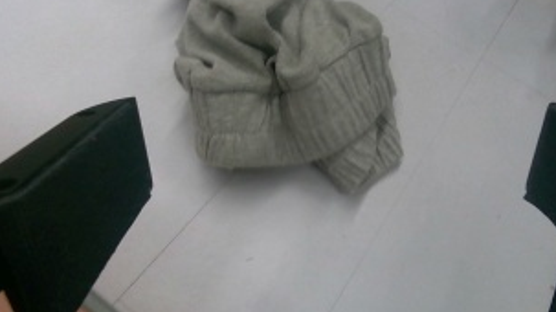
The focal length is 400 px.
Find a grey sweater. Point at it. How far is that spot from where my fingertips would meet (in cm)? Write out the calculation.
Where the fingertips would meet: at (329, 135), depth ≈ 10.8 cm
Grey sweater: at (285, 70), depth ≈ 20.3 cm
Forward = object depth − fingertip depth = 20.3 − 10.8 = 9.5 cm
Right of the fingertips ≈ -1.8 cm
Down from the fingertips ≈ -3.7 cm
Distance = √(forward² + right² + down²) = √(9.5² + (-1.8)² + (-3.7)²) = 10.4 cm
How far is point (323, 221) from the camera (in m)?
0.240
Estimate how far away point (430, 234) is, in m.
0.247
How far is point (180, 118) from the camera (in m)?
0.259
